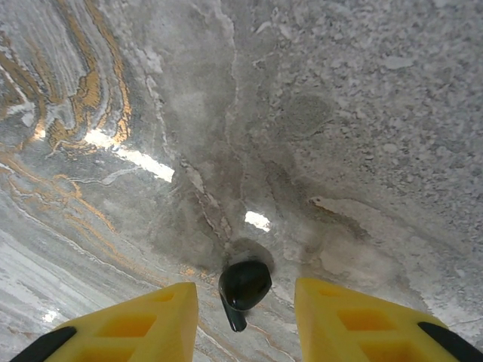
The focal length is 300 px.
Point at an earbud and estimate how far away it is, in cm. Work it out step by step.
Location: (245, 282)
Opposite edges: (220, 279), (258, 302)
Span in pixels = sqrt((258 - 220)**2 + (302 - 279)**2) = 44 px
Real span ~ 1.4 cm
Distance = focal length * real span / span in pixels = 300 * 1.4 / 44 = 9.5 cm
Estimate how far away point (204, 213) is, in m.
0.092
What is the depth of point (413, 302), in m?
0.097
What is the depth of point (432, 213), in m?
0.082
